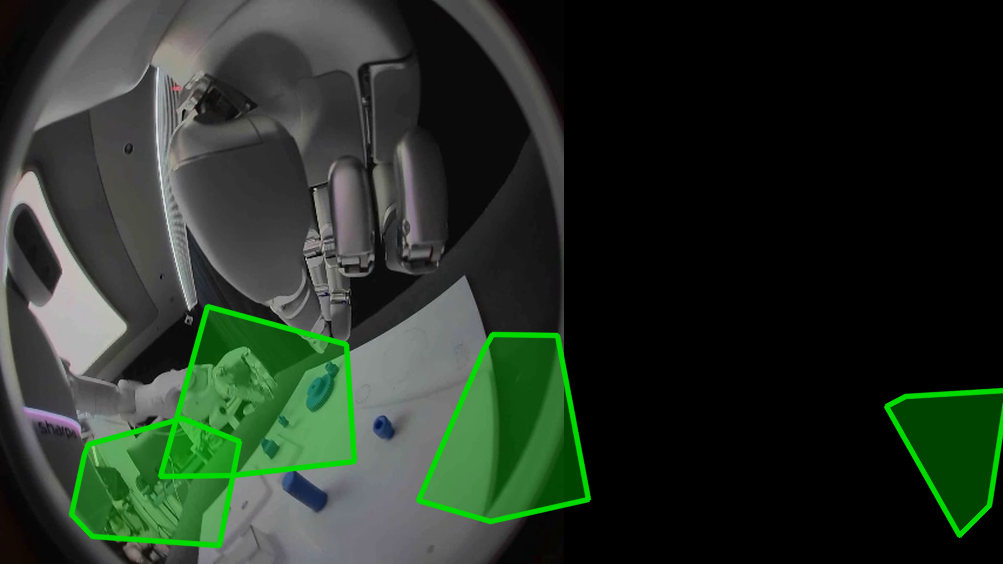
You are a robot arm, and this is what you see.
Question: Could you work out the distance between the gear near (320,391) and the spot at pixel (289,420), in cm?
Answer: 9.7 centimeters.

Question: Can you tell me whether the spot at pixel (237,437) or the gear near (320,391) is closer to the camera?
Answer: The gear near (320,391).

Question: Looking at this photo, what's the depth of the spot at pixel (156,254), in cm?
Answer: 153.3 centimeters.

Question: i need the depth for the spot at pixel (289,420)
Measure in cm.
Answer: 27.0 centimeters.

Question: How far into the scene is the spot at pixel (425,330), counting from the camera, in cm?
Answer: 13.4 centimeters.

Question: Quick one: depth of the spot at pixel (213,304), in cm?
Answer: 197.4 centimeters.

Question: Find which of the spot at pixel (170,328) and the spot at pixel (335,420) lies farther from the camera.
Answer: The spot at pixel (170,328).

